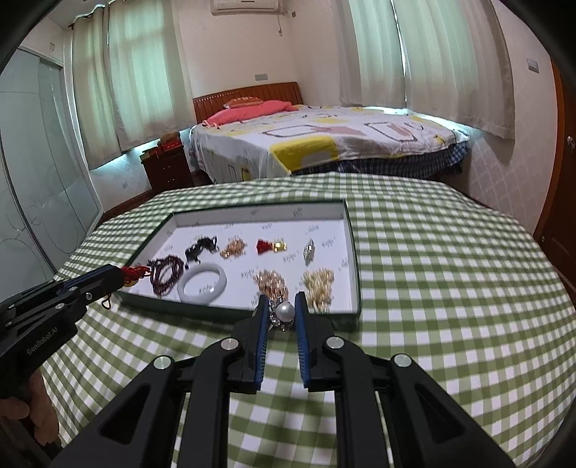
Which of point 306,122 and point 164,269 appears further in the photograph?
point 306,122

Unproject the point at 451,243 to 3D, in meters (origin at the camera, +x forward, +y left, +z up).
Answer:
(0.270, -0.268, 0.006)

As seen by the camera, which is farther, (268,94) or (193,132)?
(268,94)

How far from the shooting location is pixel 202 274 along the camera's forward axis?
297 millimetres

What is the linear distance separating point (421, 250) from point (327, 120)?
1.003 metres

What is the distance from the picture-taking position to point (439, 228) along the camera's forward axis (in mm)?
302

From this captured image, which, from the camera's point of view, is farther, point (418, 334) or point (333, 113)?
point (333, 113)

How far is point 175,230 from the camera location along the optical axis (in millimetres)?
413

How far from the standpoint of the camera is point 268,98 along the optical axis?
2316 mm

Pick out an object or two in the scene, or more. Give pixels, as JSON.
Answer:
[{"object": "glass partition", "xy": [36, 201]}, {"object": "pearl brooch", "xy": [286, 311]}]

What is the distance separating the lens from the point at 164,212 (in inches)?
19.78

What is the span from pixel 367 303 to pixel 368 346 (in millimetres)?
53

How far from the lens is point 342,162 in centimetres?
65.9

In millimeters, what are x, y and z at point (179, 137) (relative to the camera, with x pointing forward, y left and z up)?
(1915, 1057, 1147)

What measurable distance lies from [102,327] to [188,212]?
10.50 inches

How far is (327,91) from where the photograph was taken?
201.9 cm

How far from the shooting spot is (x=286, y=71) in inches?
87.98

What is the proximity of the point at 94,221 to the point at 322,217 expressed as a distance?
2.585 m
